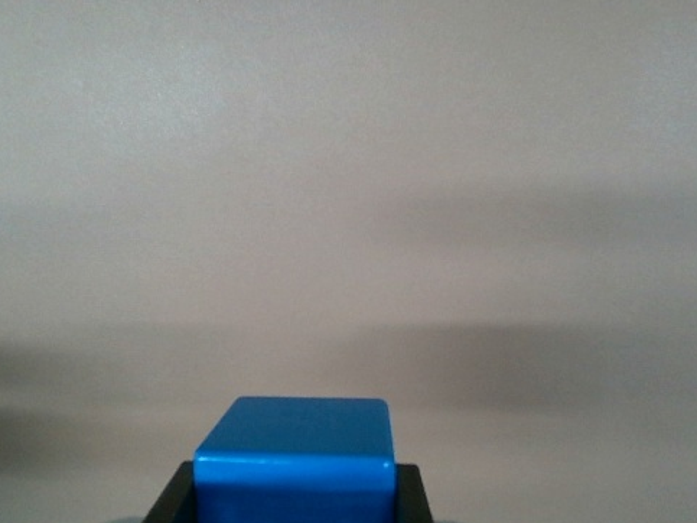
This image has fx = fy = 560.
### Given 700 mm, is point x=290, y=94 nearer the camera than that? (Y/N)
Y

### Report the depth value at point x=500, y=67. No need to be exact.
Approx. 30 cm

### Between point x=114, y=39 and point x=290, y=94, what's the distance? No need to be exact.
Approx. 10 cm

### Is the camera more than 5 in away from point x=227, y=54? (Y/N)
Y

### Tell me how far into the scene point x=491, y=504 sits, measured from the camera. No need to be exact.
Approx. 36 cm

